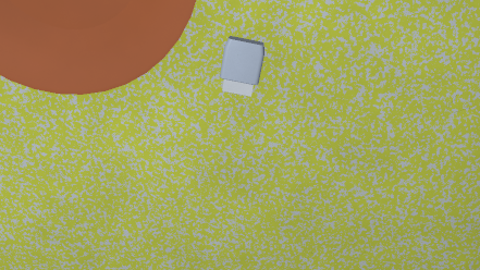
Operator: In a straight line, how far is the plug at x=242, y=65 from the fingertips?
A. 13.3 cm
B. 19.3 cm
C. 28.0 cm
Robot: B.
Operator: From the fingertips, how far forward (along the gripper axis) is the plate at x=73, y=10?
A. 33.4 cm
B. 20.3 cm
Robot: B.
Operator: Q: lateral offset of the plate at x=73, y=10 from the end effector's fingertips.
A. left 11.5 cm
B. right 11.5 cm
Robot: A.
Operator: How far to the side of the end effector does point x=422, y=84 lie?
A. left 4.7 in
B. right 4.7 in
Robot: B.
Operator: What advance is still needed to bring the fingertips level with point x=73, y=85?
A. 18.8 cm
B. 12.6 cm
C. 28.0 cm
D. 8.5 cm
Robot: A.
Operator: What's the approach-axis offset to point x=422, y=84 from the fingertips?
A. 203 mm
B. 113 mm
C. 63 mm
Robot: A.
